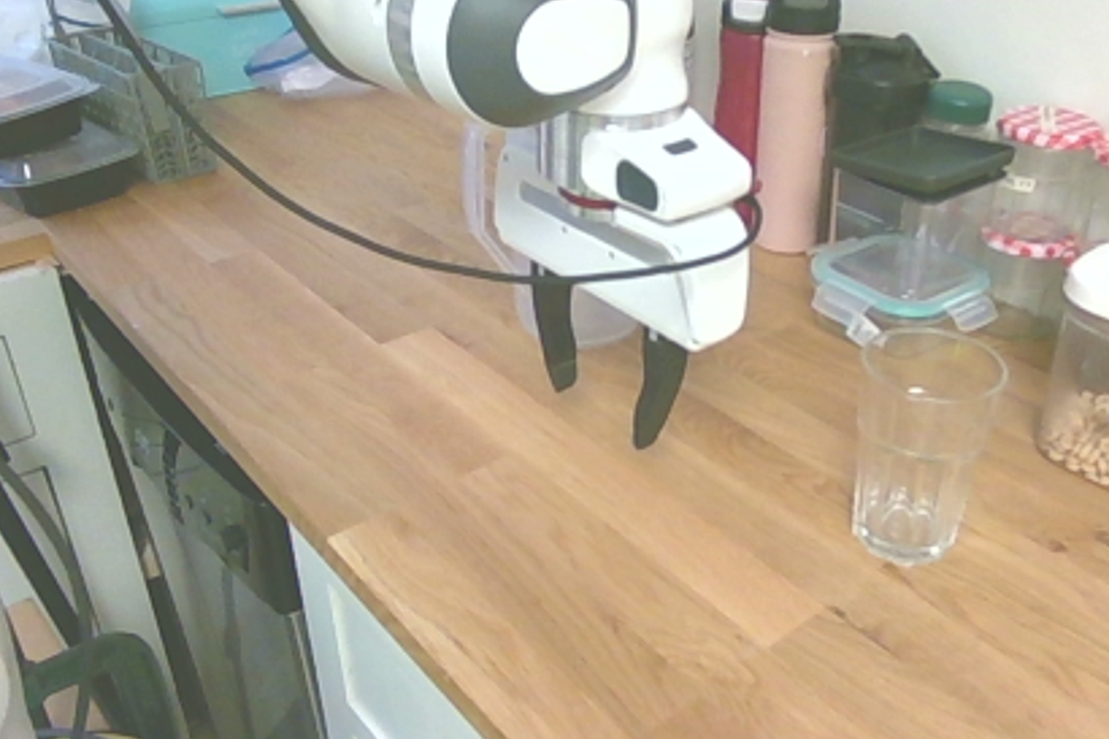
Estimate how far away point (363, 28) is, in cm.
50.8
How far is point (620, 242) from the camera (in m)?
0.61
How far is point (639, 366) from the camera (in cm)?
64.3
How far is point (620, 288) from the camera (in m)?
0.62
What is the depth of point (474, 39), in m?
0.47
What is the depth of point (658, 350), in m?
0.62
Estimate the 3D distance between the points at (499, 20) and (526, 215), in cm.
21.9
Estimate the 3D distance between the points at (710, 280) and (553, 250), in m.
0.13
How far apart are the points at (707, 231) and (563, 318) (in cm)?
16.8
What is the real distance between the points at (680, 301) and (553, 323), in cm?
14.5
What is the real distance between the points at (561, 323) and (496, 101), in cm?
24.0
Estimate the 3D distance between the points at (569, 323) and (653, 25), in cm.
23.0
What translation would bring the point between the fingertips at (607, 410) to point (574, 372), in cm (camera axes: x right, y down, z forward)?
-2.3, -2.5, 2.4
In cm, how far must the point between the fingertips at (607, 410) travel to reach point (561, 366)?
4.4
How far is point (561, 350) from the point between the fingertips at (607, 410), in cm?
5.1
